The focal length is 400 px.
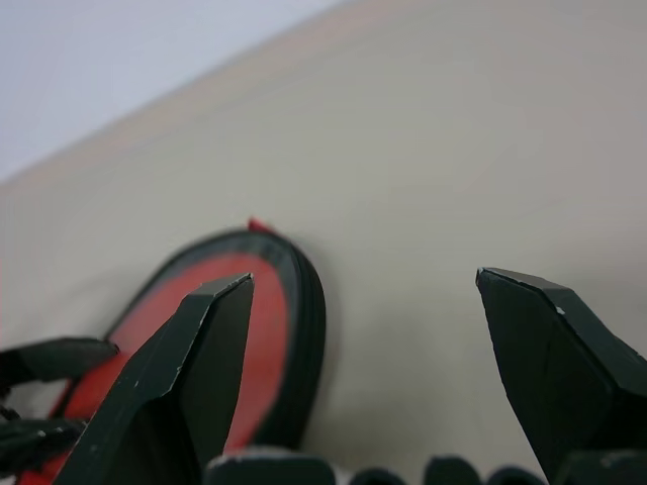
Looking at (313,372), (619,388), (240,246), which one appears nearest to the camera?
(619,388)

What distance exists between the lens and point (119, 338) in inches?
9.75

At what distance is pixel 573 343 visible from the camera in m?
0.066

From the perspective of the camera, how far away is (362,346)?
0.163 meters

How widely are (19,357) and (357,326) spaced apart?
0.208 meters

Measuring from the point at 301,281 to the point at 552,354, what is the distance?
0.129 m

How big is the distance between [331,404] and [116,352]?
0.150 m

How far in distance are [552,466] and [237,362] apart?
0.063 metres

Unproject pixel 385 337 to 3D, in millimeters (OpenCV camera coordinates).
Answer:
(27, 38, 160)

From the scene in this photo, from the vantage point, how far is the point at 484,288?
0.098m

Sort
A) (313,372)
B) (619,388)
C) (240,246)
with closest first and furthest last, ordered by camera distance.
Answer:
(619,388) → (313,372) → (240,246)

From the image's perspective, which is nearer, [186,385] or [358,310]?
[186,385]

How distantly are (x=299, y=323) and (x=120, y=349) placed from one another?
13.2cm

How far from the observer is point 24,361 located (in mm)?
236

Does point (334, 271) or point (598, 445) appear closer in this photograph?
point (598, 445)

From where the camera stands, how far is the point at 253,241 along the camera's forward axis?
231 millimetres

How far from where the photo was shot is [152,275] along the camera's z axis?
0.272 meters

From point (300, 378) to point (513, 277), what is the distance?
0.102 metres

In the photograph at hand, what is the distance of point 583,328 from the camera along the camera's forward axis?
67 mm

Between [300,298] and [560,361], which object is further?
[300,298]

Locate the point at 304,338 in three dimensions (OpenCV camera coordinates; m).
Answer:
(-0.006, 0.041, 0.171)

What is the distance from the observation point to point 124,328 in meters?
0.252

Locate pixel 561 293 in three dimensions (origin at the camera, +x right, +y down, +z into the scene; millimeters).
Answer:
(46, 10, 74)
